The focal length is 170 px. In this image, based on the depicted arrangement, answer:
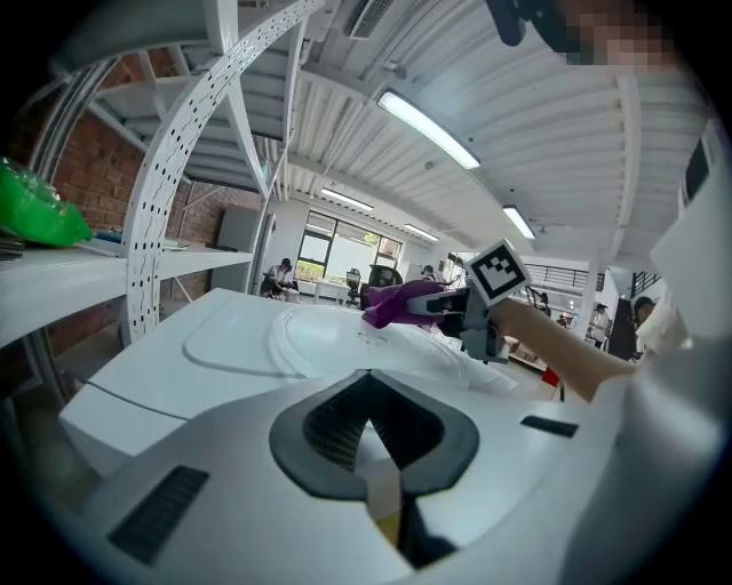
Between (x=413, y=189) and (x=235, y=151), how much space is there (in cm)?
320.3

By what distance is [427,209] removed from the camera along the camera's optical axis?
144.96 inches

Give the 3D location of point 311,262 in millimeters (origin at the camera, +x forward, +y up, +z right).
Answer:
(4577, 706, -1497)

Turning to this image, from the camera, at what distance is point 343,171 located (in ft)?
9.62

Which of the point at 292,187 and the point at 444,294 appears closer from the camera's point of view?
the point at 444,294

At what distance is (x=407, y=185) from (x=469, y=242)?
107.83 inches

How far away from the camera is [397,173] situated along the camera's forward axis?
8.568 feet

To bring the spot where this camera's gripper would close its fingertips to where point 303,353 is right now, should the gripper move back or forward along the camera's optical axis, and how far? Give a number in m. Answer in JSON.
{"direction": "forward", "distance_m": 0.061}

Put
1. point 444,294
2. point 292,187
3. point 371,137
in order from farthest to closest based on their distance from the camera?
point 292,187 → point 371,137 → point 444,294

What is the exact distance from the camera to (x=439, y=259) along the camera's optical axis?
4.75 metres

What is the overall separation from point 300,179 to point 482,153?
3.68 metres

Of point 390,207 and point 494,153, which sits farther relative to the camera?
point 390,207

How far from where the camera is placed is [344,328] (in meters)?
0.28

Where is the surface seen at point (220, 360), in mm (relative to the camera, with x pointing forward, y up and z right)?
(111, -61, -121)

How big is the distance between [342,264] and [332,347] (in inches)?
180.56

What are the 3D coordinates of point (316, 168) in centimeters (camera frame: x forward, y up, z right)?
(277.3, 223.5, -93.2)

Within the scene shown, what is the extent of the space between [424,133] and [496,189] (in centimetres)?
169.1

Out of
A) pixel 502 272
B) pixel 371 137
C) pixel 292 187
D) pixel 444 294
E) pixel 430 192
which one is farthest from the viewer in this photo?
pixel 292 187

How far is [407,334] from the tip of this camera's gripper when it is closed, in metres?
0.25

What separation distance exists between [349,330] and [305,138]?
3.13m

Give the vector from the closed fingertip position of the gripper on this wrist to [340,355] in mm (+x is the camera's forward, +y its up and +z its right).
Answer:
(81, -26, -38)

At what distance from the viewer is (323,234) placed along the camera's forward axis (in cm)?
450.2

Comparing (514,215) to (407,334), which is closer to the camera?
(407,334)

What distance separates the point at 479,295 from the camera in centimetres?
20.3

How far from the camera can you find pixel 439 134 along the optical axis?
1179mm

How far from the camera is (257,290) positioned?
1889 millimetres

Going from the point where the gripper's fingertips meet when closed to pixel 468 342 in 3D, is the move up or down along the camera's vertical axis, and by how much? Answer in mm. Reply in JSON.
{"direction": "down", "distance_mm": 29}
